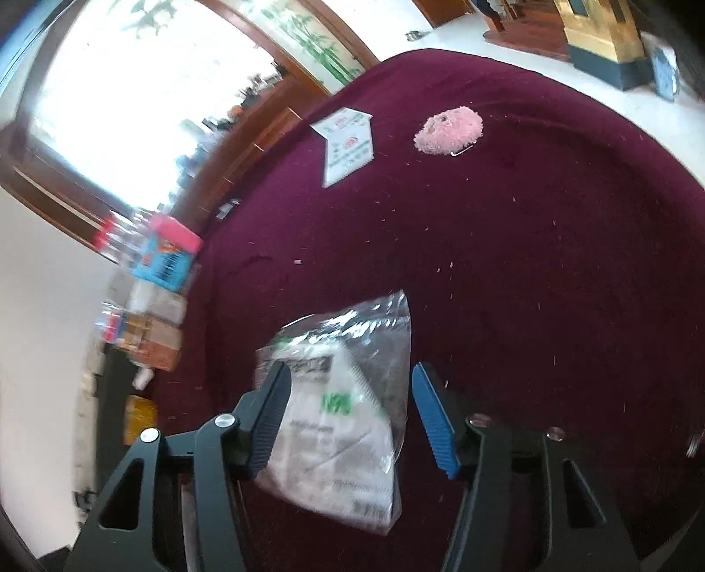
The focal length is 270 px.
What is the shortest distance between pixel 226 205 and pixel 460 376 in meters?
0.556

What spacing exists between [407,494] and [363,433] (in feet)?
0.137

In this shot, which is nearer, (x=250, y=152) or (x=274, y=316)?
(x=274, y=316)

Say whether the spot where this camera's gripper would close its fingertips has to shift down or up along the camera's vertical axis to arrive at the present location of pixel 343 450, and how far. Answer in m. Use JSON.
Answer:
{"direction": "down", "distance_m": 0.050}

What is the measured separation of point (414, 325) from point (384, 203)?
10.8cm

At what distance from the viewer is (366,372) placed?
0.148 metres

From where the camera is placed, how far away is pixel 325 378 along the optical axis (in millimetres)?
162

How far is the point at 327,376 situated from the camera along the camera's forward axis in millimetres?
162

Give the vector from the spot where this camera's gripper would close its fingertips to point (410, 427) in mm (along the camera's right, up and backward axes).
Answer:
(28, -28, 9)

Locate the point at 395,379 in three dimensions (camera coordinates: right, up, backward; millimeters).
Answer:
(23, -44, -136)

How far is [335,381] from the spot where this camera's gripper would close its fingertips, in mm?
33

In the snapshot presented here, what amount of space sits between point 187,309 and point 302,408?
36.9cm

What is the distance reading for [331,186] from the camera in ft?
0.892

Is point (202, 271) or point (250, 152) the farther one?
point (250, 152)

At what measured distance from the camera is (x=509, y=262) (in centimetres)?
12.3

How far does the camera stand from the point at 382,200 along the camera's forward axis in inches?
8.24

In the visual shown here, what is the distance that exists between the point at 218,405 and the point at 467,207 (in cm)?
28.3

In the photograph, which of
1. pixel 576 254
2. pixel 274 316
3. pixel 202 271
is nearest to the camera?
pixel 576 254

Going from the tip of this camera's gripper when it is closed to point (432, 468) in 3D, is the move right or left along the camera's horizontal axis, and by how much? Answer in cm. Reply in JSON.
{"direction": "right", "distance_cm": 3.7}

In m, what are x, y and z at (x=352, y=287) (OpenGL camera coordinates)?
(0.001, 0.005, -0.188)

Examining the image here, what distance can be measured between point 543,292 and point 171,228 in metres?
0.595

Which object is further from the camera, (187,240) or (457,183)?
(187,240)

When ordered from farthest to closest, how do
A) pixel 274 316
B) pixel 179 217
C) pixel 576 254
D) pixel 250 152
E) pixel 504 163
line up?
pixel 179 217
pixel 250 152
pixel 274 316
pixel 504 163
pixel 576 254

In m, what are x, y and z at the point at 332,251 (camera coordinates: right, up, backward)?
(-0.016, 0.037, -0.222)

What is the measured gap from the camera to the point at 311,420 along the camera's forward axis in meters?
0.154

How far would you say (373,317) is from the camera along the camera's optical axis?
0.164 m

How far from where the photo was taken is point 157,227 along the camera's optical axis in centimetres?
42.2
